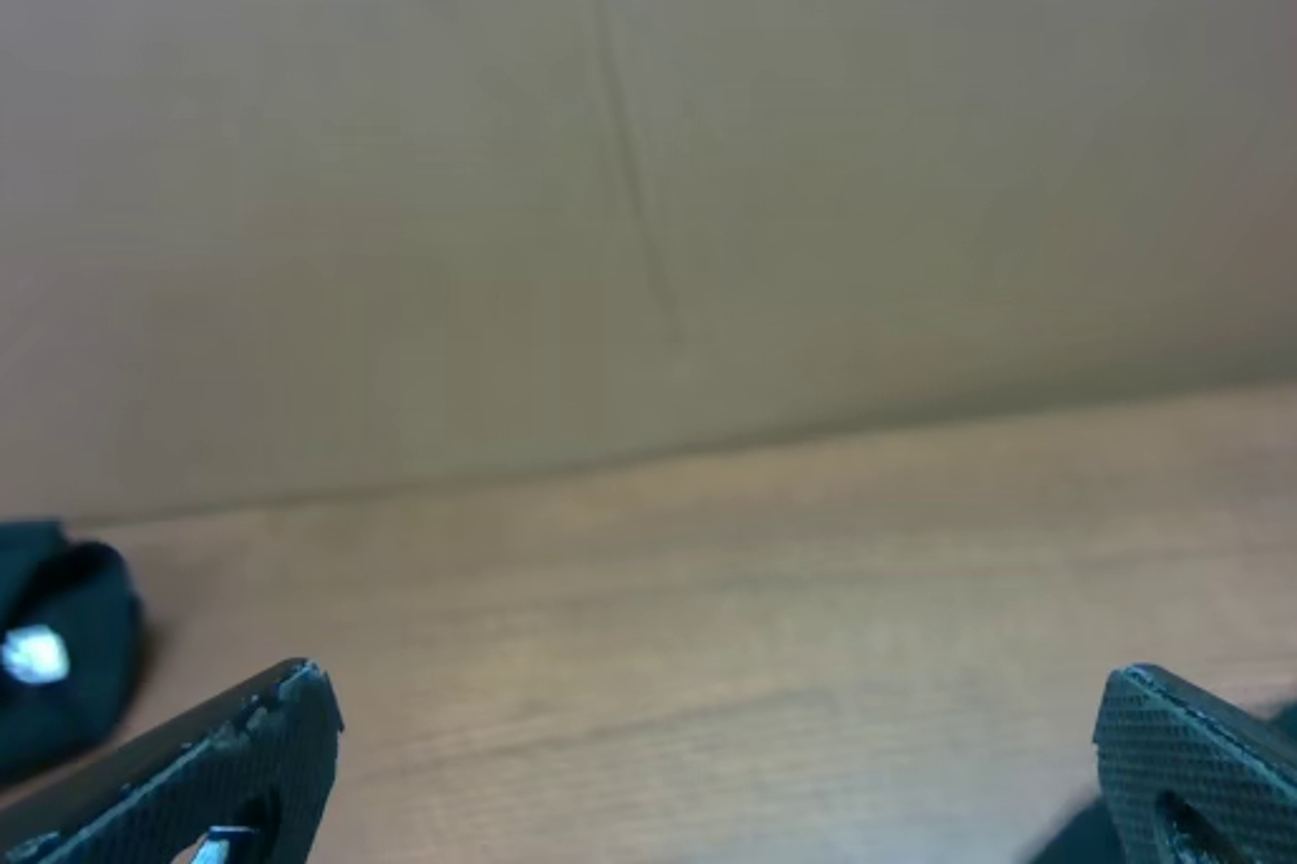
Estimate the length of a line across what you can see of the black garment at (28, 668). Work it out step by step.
Real size: about 18.2 cm
Endpoints: (28, 522), (28, 772)
Size in pixels = 772 - 522 = 250 px
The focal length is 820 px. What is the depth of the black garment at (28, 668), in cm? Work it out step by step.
Depth = focal length * real size / size in pixels = 820 * 18.2 / 250 = 59.7 cm
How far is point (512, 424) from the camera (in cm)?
70.7
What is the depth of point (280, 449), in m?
0.735
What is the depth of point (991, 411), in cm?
68.4
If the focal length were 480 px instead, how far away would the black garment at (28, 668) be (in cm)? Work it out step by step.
Depth = focal length * real size / size in pixels = 480 * 18.2 / 250 = 34.9 cm
